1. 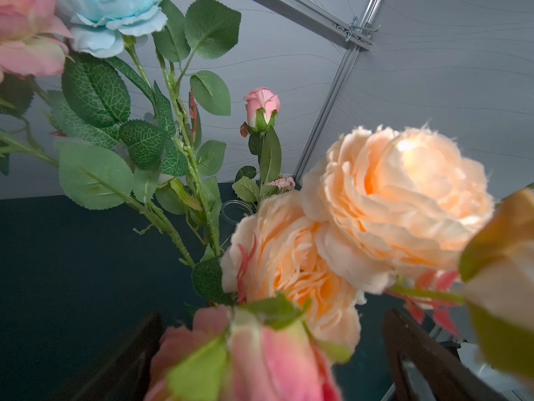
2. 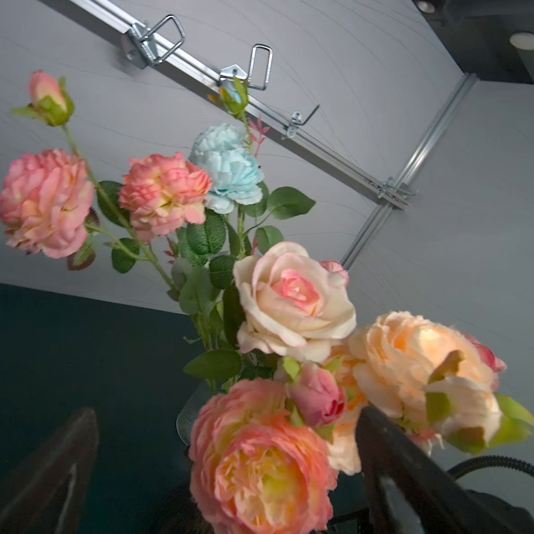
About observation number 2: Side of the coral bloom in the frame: left.
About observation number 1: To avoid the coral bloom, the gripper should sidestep left.
